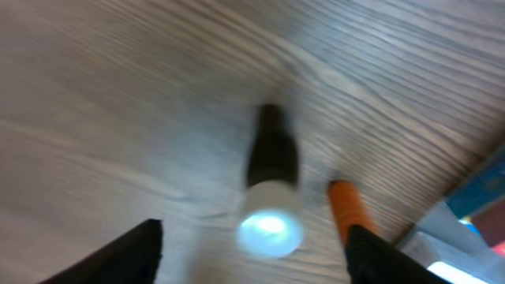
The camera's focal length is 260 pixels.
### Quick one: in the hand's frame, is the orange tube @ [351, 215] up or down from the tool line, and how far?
5.9 centimetres down

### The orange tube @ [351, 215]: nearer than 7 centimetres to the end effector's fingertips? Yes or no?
No

